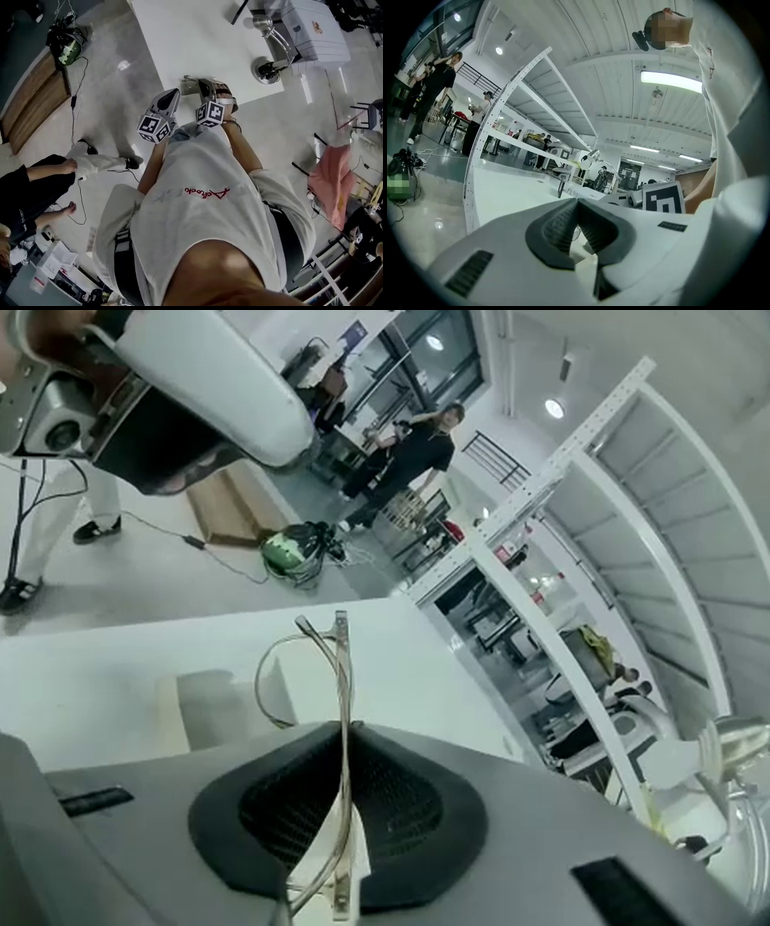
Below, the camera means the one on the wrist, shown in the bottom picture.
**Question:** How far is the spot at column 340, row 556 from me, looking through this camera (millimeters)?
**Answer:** 1634

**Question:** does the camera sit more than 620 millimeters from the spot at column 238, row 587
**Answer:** yes

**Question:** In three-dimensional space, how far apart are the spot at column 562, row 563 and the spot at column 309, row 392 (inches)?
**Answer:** 228

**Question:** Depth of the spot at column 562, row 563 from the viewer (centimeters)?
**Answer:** 484

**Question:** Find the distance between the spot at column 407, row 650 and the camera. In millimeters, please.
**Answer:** 506

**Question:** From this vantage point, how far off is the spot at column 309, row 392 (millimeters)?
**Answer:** 2059

